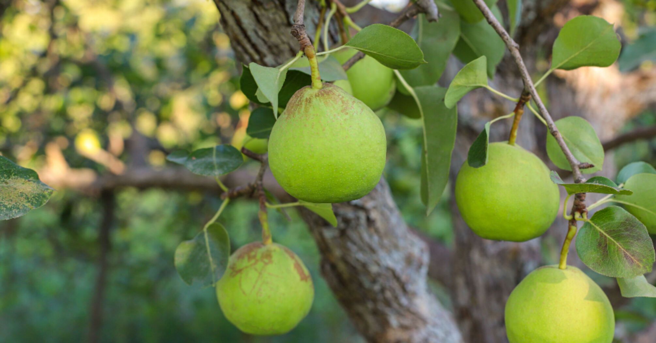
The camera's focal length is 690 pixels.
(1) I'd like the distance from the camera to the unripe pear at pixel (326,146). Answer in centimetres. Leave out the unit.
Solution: 34.7
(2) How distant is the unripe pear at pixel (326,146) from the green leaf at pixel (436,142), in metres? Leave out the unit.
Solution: 0.133
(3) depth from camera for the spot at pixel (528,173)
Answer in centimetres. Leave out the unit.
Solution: 41.7
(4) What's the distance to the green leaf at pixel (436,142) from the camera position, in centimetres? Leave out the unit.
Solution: 45.8
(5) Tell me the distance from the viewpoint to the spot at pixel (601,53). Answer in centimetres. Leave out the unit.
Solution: 43.6
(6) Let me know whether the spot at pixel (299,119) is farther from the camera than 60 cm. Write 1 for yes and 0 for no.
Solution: 0
